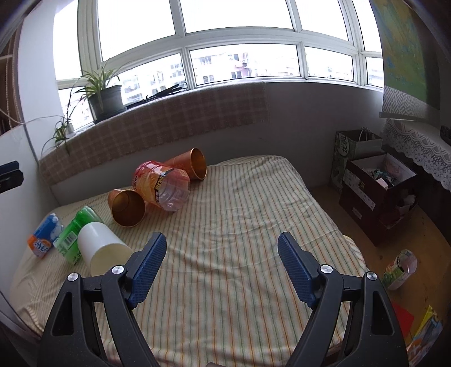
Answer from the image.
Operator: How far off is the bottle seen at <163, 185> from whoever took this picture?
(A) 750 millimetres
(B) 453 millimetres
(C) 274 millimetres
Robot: C
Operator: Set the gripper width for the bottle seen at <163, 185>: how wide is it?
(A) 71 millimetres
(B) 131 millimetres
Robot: A
